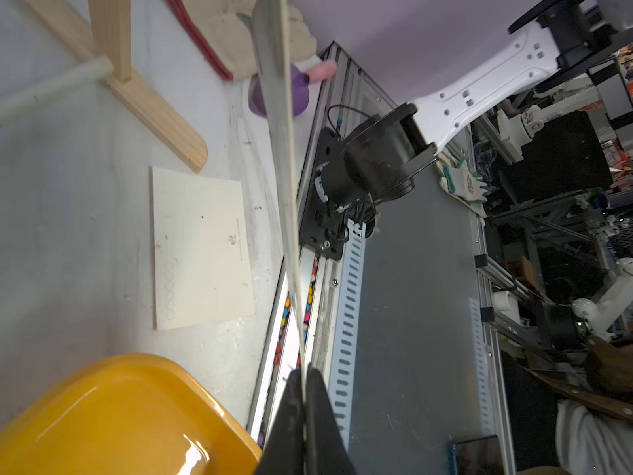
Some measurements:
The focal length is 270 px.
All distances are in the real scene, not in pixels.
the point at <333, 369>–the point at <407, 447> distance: 0.164 m
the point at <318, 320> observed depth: 0.335 m
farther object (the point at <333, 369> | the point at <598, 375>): the point at <598, 375>
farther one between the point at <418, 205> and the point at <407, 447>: the point at <418, 205>
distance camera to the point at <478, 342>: 0.579 m
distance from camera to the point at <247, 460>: 0.200 m
